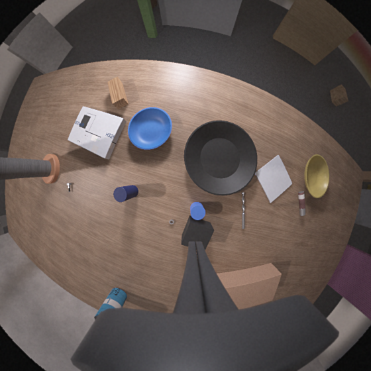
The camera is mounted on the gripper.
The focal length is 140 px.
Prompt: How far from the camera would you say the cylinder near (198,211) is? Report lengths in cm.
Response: 27.1

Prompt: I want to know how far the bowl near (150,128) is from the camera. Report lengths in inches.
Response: 11.7

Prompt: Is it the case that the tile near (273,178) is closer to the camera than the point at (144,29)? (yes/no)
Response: Yes

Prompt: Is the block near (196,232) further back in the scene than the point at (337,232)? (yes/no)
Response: No

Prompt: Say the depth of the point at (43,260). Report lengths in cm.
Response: 33.2

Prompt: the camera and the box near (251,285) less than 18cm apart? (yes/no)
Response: No

